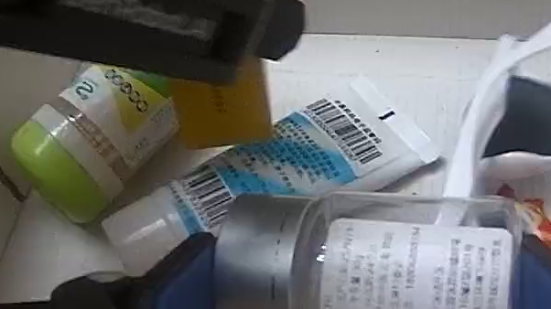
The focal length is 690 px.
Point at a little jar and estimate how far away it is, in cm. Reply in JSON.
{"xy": [344, 274], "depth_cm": 12.8}
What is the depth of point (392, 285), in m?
0.125
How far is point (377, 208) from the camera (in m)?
0.142
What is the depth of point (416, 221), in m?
0.136
